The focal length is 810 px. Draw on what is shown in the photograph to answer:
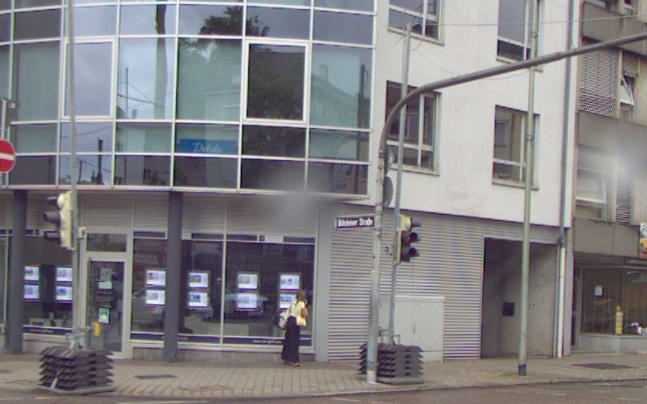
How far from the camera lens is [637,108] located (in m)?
25.7

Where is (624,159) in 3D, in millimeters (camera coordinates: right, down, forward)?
(8817, -1140, 25199)

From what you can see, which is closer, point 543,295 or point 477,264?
point 477,264

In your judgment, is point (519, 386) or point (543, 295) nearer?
point (519, 386)

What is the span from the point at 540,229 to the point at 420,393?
35.8ft

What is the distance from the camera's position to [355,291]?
18.6 meters

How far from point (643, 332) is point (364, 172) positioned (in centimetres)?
1303

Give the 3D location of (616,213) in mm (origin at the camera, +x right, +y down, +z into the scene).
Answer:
(8552, 388, 24924)

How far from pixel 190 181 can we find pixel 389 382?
5725 millimetres

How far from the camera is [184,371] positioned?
14240mm

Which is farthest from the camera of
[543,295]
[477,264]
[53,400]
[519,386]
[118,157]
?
[543,295]

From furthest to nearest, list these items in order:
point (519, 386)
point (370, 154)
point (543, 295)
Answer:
point (543, 295) > point (370, 154) > point (519, 386)

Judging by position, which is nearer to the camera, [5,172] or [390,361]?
[390,361]

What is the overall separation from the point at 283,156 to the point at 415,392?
6.03 meters

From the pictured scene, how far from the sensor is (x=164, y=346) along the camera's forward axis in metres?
16.7

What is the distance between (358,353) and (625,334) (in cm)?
1276

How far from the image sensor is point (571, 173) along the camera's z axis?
23.3 metres

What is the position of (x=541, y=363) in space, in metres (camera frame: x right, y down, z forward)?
(4.94, 3.54, 18.82)

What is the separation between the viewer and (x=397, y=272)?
763 inches

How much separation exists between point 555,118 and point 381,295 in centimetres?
781

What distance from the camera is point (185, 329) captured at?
17476mm

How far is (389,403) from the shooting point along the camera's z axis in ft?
37.3

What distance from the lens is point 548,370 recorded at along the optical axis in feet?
57.3
